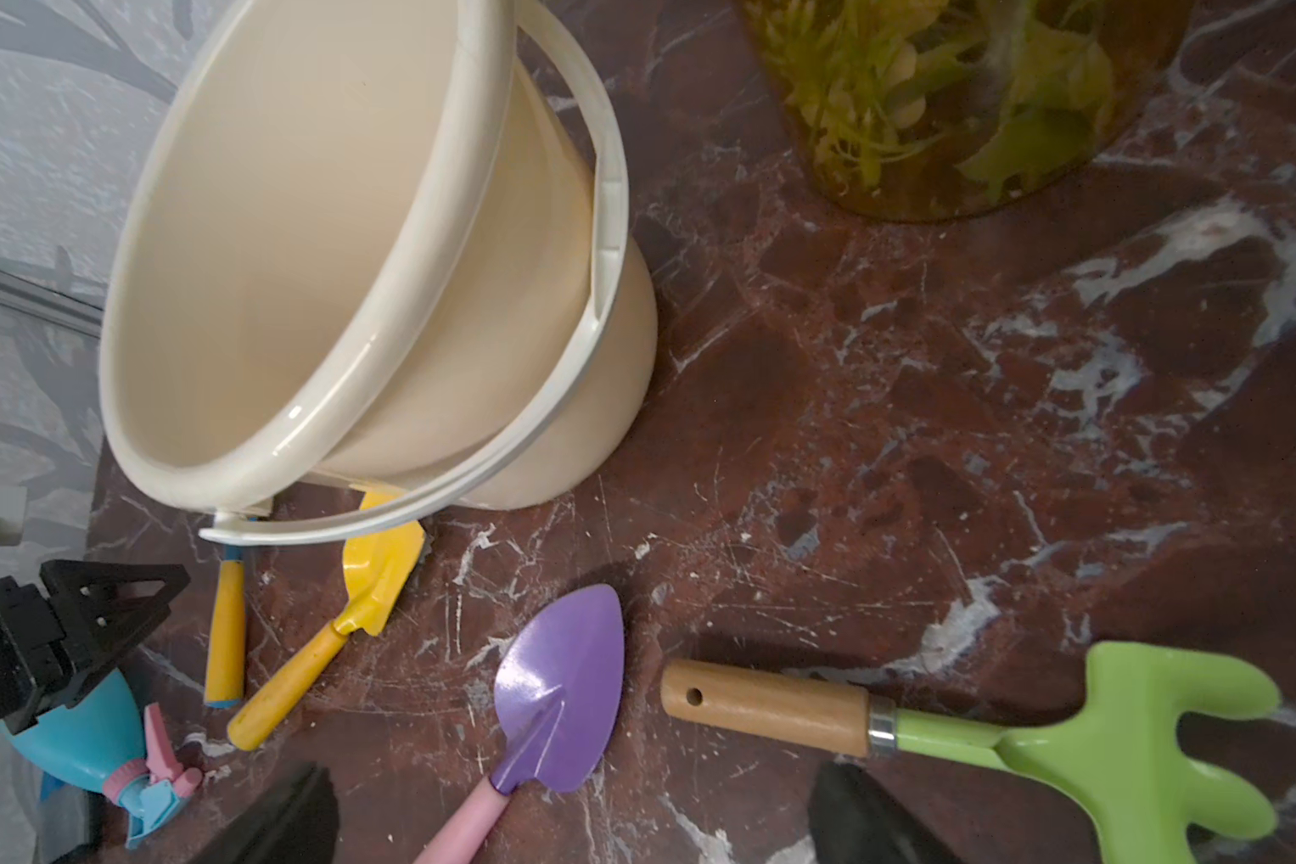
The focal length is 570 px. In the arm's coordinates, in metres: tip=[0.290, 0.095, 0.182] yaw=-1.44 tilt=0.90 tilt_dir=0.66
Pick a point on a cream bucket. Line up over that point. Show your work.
Cream bucket: pixel (382, 311)
Going straight down, the gripper lands at: (790, 700)
Error right in the picture ≈ -0.054 m
Error up in the picture ≈ 0.095 m
Picture right, in the arm's axes = (cos(yaw), sin(yaw)) = (cos(-1.44), sin(-1.44)) = (0.130, -0.991)
Picture up, in the arm's axes = (-sin(yaw), cos(yaw)) = (0.991, 0.130)
Move = error right × picture right + error up × picture up = -0.054 × (0.130, -0.991) + 0.095 × (0.991, 0.130) = (0.087, 0.066) m
New position = tip + move = (0.290, 0.095) + (0.087, 0.066) = (0.377, 0.161) m
Distance to move = √(0.087² + 0.066²) = 0.109 m
Lined up already (within 0.02 m)? 0.109 ≥ 0.02, so no
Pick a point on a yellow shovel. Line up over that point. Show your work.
Yellow shovel: pixel (382, 555)
Going straight down, the gripper lands at: (790, 700)
Error right in the picture ≈ -0.256 m
Error up in the picture ≈ 0.069 m
Picture right, in the arm's axes = (cos(yaw), sin(yaw)) = (cos(-1.44), sin(-1.44)) = (0.130, -0.991)
Picture up, in the arm's axes = (-sin(yaw), cos(yaw)) = (0.991, 0.130)
Move = error right × picture right + error up × picture up = -0.256 × (0.130, -0.991) + 0.069 × (0.991, 0.130) = (0.035, 0.263) m
New position = tip + move = (0.290, 0.095) + (0.035, 0.263) = (0.325, 0.358) m
Distance to move = √(0.035² + 0.263²) = 0.265 m
Lined up already (within 0.02 m)? 0.265 ≥ 0.02, so no
